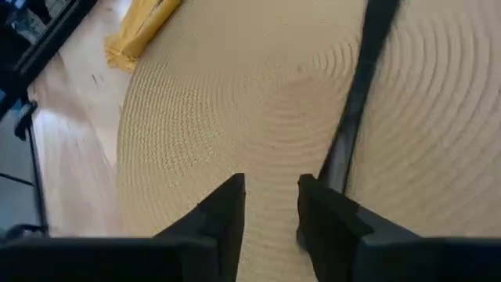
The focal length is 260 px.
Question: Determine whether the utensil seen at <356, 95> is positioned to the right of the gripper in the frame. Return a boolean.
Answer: True

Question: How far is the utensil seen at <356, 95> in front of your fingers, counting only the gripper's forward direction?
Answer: Still 5.3 centimeters.

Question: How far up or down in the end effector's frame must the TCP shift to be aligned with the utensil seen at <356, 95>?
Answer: It's 2.9 centimeters up in the gripper's frame.

